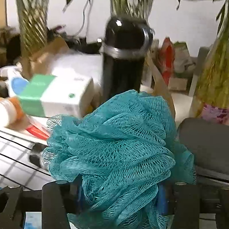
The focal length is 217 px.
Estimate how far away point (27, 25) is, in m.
0.47
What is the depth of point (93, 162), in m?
0.11
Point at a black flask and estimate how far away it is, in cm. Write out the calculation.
Pixel: (124, 61)
Edge pixels: (102, 55), (143, 64)
Size in the image = sqrt((143 - 102)^2 + (64 - 55)^2) = 42 px
True size: about 6.2 cm
Depth = focal length * true size / size in the image = 217 * 6.2 / 42 = 32.0 cm
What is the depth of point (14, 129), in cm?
41.2
